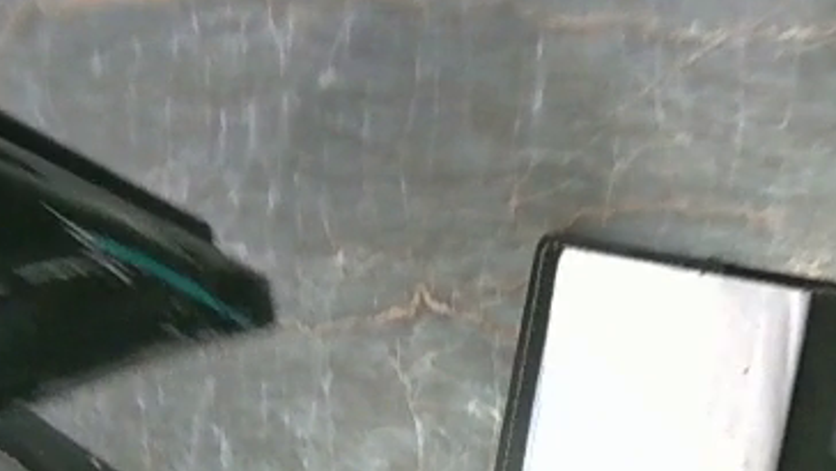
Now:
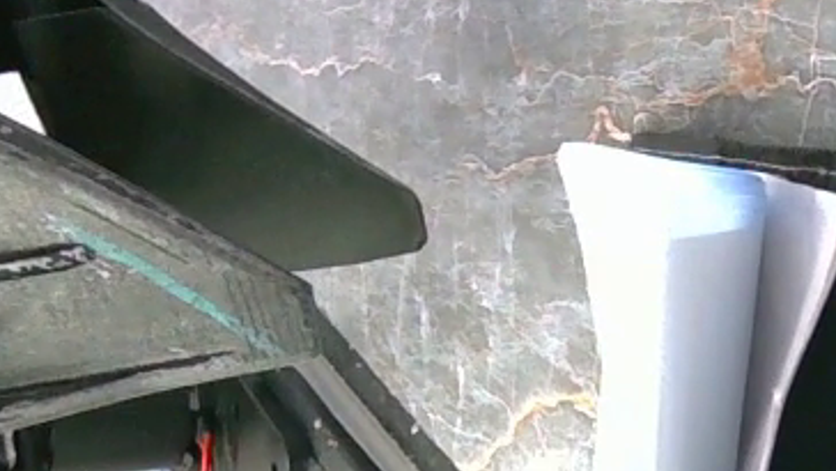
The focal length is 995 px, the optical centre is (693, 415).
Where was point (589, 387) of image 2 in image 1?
out of view
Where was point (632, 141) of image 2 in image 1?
[451, 311]
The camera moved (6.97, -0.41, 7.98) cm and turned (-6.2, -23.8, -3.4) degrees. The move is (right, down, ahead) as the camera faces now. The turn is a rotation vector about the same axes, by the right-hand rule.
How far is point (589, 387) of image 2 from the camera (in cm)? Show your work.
In image 1: out of view, so can't triangulate
Depth: about 23.9 cm
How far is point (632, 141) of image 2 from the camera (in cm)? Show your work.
In image 1: (451, 311)
Lens distortion: small
With the camera's turn undone = (451, 311) rotated by (6.2, 23.8, 3.4) degrees = (880, 199)
Parallax in x = 880 - 632 = 248 px
Pixels from centre = 880 - 693 = 187 px
Depth = (focal length * move right - pixels from centre * move ahead) / parallax = (995 * 6.97 - 187 * 7.98) / 248 = (6935.15 - 1492.26) / 248 = 5442.89 / 248 = 21.9 cm
